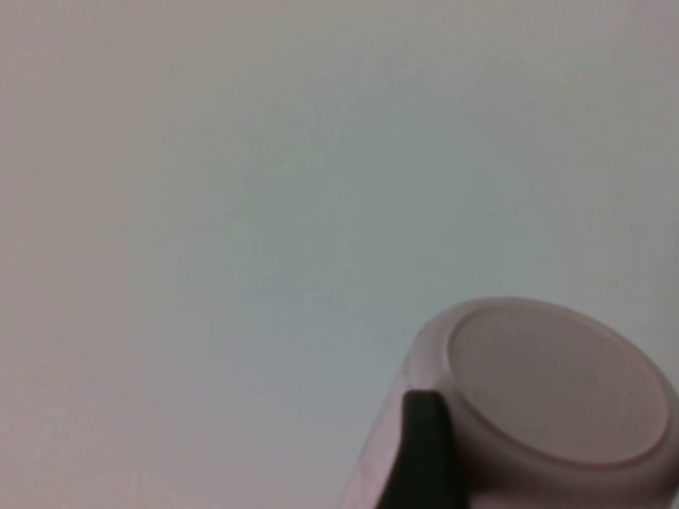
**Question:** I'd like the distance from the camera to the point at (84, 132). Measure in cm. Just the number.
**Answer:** 37.3

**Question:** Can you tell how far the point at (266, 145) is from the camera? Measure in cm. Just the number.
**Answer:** 38.2

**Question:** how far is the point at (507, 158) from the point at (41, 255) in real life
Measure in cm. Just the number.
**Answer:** 29.1

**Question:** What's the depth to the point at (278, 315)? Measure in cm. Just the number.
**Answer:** 39.9

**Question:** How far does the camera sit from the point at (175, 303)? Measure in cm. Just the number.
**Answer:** 39.1

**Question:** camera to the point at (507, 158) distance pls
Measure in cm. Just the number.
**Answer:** 40.8

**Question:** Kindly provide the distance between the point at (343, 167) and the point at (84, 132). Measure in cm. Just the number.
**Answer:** 15.1

